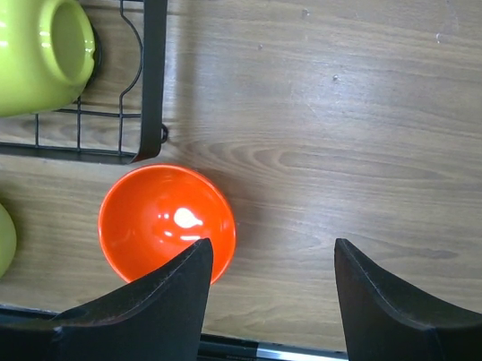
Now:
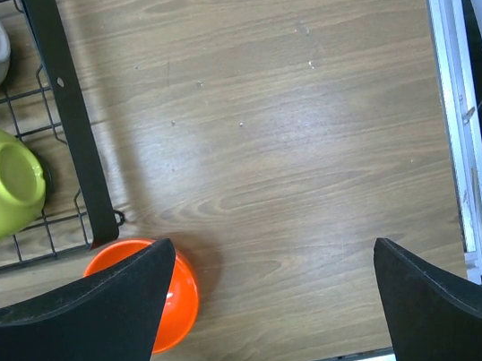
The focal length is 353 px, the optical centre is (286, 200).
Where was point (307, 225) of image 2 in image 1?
[364, 212]
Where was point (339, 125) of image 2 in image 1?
[439, 118]
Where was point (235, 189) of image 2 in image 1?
[302, 147]
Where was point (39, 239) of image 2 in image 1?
[62, 126]
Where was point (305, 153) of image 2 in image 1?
[392, 135]
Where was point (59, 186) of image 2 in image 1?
[103, 73]
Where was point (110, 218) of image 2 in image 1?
[157, 132]
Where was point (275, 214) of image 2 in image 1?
[334, 189]
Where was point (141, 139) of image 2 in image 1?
[216, 52]
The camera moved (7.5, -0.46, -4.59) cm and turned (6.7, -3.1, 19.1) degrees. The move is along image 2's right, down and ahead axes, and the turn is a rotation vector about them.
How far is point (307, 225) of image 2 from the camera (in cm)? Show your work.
In image 1: (364, 212)
Lens distortion: small
With the camera's turn undone = (364, 212) rotated by (-6.7, 3.1, -19.1) degrees = (391, 223)
Disparity in x = 391 − 307 = 84 px
Pixels from centre = 391 − 286 = 105 px
Depth = (focal length × move right − pixels from centre × move ahead) / disparity = (353 × 7.5 − 105 × (-4.59)) / 84 = (2647.5 − (-481.95)) / 84 = 3129.45 / 84 = 37.3 cm
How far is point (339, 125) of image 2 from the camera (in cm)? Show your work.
In image 1: (439, 118)
Lens distortion: small
With the camera's turn undone = (439, 118) rotated by (-6.7, 3.1, -19.1) degrees = (429, 110)
Disparity in x = 429 − 339 = 90 px
Pixels from centre = 429 − 286 = 143 px
Depth = (focal length × move right − pixels from centre × move ahead) / disparity = (353 × 7.5 − 143 × (-4.59)) / 90 = (2647.5 − (-656.37)) / 90 = 3303.87 / 90 = 36.7 cm
